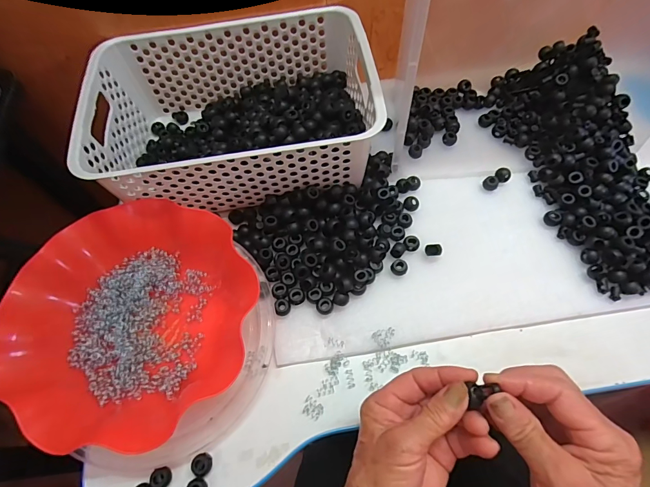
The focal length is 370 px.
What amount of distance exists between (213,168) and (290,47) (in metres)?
0.21

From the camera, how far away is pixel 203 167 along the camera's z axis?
14.39 inches

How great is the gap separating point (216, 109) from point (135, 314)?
27.3 centimetres

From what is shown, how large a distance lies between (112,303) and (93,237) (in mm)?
71

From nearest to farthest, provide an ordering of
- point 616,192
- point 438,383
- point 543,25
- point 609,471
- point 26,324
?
1. point 609,471
2. point 438,383
3. point 26,324
4. point 616,192
5. point 543,25

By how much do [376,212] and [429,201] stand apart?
68 millimetres

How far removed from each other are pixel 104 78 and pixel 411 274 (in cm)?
41.5

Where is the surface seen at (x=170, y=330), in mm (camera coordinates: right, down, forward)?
(-160, 90, 386)

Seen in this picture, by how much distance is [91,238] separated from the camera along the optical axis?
0.38 metres

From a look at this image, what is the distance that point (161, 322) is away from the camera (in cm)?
38.7

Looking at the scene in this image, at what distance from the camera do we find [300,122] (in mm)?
413

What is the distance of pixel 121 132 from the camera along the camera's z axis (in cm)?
44.8

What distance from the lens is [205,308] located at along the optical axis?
0.39 meters

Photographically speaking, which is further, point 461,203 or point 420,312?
point 461,203

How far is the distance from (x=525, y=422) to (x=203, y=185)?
0.35 m

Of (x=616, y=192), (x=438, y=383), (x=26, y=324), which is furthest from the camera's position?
(x=616, y=192)

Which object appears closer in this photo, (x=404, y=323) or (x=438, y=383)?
(x=438, y=383)

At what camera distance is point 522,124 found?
47.9cm

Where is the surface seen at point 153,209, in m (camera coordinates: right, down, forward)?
(-0.177, -0.035, 0.384)

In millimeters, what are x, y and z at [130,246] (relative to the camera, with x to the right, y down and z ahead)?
(-210, 3, 400)

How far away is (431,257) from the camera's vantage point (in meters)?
0.41

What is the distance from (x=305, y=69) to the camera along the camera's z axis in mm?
497

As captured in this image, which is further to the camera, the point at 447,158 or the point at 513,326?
the point at 447,158
